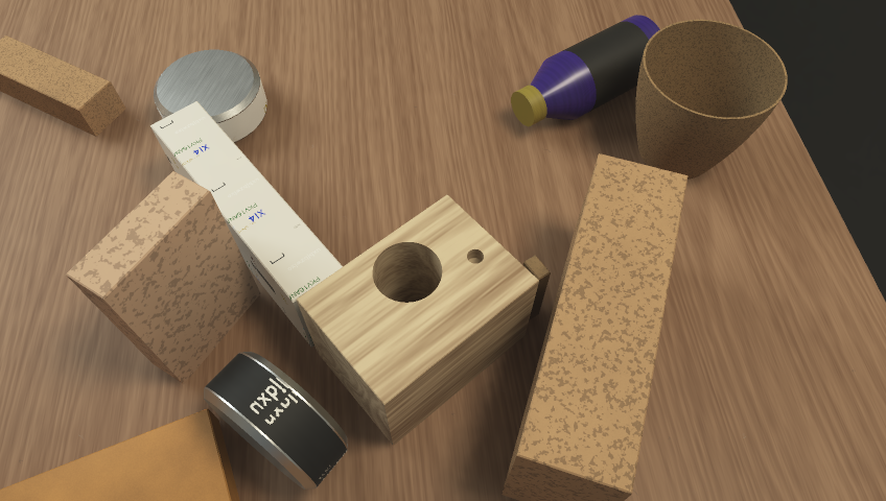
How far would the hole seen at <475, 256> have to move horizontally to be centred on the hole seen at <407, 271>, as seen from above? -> 4 cm
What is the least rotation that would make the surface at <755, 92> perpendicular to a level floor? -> 10°
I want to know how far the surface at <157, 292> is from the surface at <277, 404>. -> 10 cm
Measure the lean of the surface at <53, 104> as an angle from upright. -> 1°
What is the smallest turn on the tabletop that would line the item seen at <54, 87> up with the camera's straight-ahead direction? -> 62°
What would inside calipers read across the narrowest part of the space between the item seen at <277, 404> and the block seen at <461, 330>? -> 2 cm
